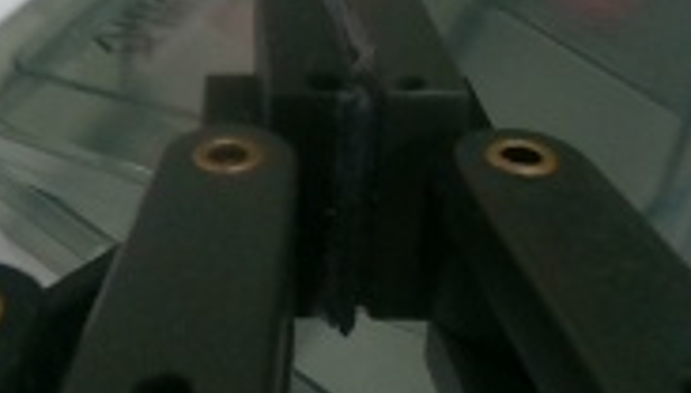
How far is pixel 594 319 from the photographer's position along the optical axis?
6.3 centimetres

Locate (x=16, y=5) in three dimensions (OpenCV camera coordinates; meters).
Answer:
(-0.087, -0.050, 0.207)

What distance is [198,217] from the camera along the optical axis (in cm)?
7.3

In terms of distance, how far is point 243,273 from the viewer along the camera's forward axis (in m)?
0.066

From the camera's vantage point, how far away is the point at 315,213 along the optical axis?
0.302 ft

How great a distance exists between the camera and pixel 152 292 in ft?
0.209

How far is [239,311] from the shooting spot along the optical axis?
0.062m

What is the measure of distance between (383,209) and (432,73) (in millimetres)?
16

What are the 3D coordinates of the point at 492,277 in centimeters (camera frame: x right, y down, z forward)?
(1.3, 0.7, 7.4)

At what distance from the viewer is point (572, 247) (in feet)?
0.233

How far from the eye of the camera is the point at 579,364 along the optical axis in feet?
0.198

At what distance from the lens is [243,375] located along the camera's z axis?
5.7cm

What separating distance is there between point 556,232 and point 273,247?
0.024 meters

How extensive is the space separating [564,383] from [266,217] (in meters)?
0.028

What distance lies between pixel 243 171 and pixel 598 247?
0.107 ft

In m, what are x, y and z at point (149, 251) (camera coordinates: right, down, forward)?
(-0.016, 0.004, 0.068)
